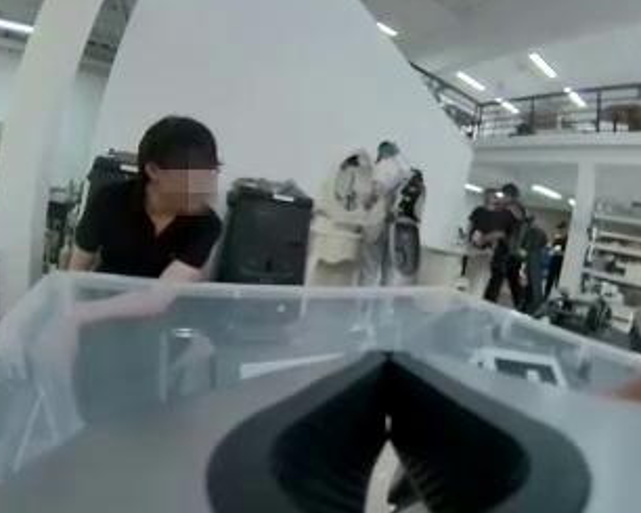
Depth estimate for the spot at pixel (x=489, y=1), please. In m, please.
4.31 metres

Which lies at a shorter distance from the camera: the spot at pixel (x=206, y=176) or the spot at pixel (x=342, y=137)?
the spot at pixel (x=206, y=176)

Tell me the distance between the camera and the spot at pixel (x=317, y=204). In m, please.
2.93 metres

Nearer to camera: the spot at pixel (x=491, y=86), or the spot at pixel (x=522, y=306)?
the spot at pixel (x=522, y=306)

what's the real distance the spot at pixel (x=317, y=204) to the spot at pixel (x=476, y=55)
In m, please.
5.60 metres

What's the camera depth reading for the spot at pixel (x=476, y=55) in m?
5.33 metres

